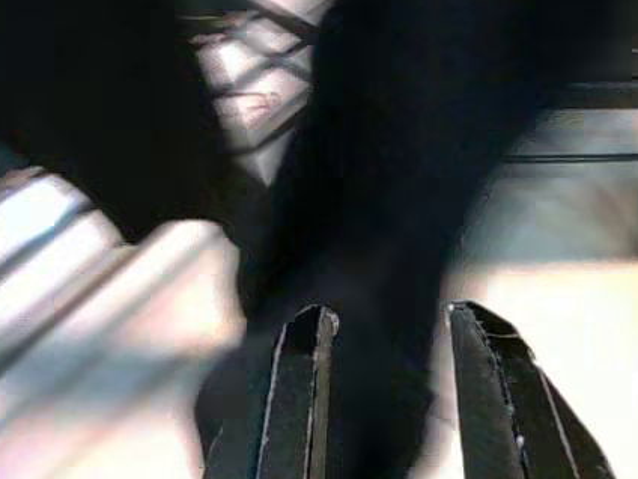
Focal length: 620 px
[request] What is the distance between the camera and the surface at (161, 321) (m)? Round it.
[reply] The camera is 0.91 meters from the surface at (161, 321).
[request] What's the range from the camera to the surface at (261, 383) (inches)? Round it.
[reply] About 3 inches from the camera.
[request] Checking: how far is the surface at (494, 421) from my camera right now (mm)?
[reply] Maybe 81 millimeters.
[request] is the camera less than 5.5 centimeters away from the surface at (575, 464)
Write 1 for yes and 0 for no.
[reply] 0
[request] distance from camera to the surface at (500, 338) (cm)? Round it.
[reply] About 9 centimeters from the camera.
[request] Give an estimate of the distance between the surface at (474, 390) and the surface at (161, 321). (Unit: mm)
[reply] Straight line: 873 millimeters.
